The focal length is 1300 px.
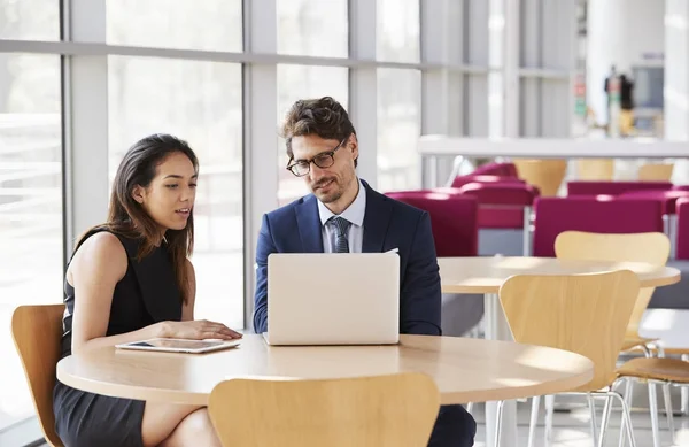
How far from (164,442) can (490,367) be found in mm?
928

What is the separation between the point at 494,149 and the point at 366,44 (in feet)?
9.23

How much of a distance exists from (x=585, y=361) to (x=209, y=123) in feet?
13.5

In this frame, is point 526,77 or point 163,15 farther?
point 526,77

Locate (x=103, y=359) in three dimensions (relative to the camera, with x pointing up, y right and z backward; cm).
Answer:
(-32, -57, -308)

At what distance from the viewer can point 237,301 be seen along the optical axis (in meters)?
7.19

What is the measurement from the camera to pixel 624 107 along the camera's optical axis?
28.4 meters

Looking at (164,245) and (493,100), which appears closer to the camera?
(164,245)

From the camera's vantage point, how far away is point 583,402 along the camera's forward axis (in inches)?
261

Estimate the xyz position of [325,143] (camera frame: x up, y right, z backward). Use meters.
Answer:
(0.22, -0.05, -3.61)

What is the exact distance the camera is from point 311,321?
314cm

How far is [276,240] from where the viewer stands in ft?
12.3

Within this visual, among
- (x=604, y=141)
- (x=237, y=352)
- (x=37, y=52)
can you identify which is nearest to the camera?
(x=237, y=352)

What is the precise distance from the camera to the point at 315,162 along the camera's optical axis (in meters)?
3.62

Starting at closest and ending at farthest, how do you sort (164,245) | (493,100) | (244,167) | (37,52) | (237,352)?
(237,352) < (164,245) < (37,52) < (244,167) < (493,100)

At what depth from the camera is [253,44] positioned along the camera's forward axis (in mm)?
7074

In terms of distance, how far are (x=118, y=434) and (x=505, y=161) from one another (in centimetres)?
1170

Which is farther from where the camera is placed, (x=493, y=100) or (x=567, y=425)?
(x=493, y=100)

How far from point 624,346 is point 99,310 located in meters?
2.86

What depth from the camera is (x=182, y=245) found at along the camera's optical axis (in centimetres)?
384

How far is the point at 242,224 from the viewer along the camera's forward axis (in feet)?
23.8

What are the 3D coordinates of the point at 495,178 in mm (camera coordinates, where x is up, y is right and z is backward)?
(360, 1215, -10430)

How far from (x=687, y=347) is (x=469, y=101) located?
26.7 feet
